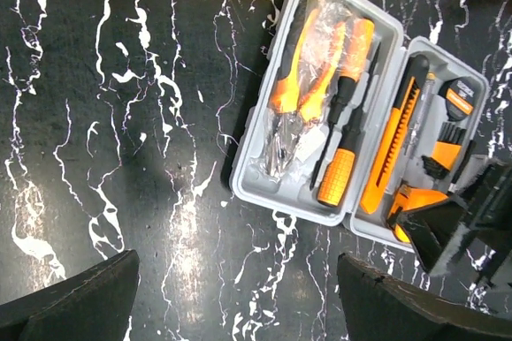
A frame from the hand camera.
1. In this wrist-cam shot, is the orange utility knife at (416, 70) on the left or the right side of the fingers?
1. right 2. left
1.
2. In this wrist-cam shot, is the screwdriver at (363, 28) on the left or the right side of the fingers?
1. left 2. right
2.
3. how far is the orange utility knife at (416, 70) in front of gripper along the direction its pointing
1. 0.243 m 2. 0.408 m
1.
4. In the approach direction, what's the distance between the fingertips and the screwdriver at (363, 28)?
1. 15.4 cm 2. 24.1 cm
2.
